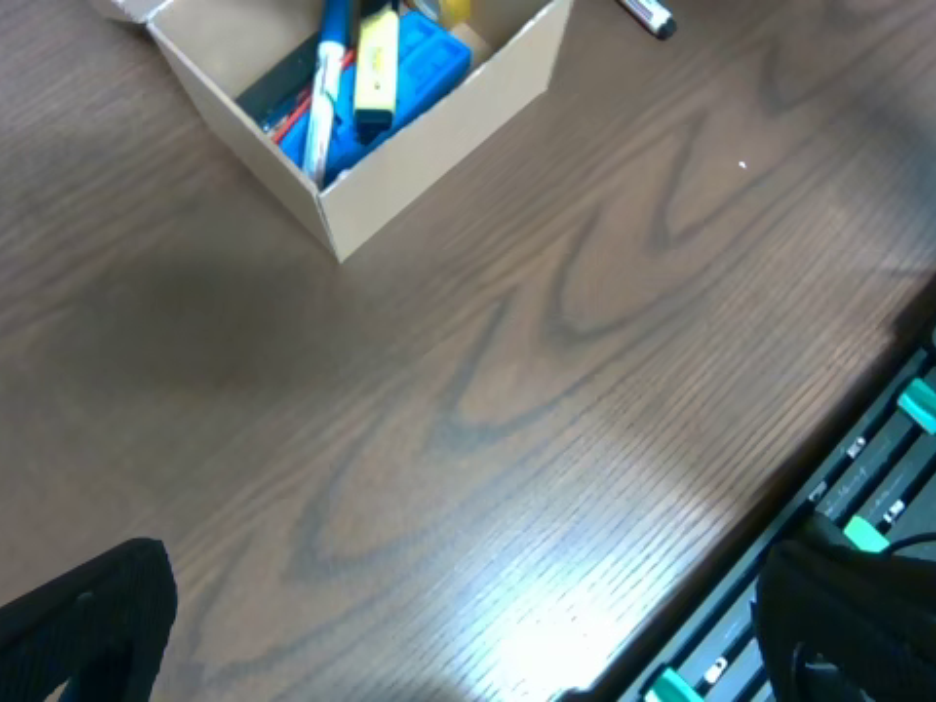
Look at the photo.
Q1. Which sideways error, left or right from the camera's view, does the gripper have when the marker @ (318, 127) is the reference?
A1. Right

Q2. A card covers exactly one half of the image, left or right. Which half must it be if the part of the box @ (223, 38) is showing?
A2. Right

